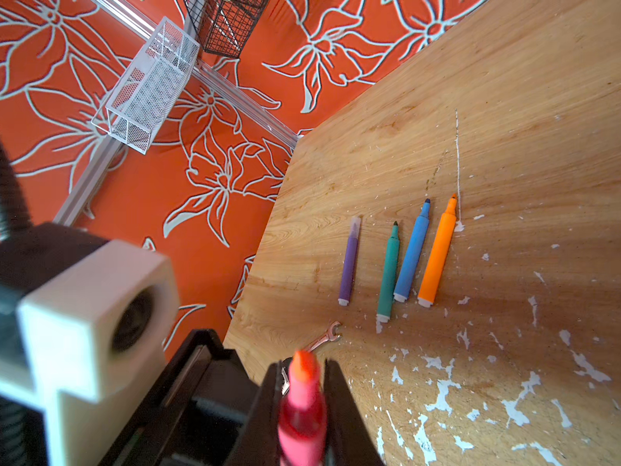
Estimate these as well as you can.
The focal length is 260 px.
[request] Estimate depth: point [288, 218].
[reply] around 66.5 cm
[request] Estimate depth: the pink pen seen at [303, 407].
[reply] around 6.9 cm
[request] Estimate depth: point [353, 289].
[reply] around 38.1 cm
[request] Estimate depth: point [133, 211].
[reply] around 62.7 cm
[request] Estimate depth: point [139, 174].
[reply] around 64.0 cm
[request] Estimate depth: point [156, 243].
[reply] around 65.1 cm
